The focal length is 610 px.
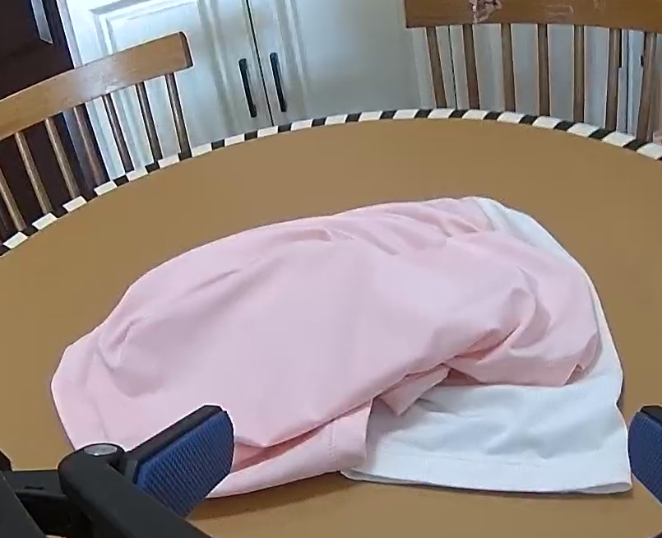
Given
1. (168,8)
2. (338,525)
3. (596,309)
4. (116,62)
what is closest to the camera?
(338,525)

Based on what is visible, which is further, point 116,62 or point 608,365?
point 116,62

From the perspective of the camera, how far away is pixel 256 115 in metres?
1.365

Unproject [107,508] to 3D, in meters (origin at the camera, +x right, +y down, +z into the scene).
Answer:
(-0.031, 0.032, 0.074)

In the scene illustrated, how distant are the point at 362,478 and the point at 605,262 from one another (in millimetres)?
247

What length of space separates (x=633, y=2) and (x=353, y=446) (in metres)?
0.711

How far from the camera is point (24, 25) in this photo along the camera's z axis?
1.586 metres

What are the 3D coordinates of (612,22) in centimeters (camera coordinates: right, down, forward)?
(37.6, -34.3, 72.4)

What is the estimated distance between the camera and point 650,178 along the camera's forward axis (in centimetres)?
50.5

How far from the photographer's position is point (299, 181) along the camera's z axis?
62.0cm

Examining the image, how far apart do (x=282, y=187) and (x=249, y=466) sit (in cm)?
35.2

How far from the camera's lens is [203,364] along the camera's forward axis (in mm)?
389

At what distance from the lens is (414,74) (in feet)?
4.264

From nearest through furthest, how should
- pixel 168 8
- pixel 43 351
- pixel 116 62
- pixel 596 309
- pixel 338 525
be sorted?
pixel 338 525
pixel 596 309
pixel 43 351
pixel 116 62
pixel 168 8

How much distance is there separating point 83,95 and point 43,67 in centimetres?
97.1

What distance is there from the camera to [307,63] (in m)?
1.294

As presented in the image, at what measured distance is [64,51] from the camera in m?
1.634

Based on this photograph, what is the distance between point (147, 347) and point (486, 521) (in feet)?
0.845

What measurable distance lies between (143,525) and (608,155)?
23.20 inches

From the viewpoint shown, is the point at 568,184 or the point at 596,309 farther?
the point at 568,184

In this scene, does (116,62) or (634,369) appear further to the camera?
(116,62)

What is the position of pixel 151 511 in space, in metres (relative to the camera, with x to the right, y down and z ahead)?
(-0.025, 0.032, 0.074)

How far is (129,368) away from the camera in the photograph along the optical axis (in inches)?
15.92
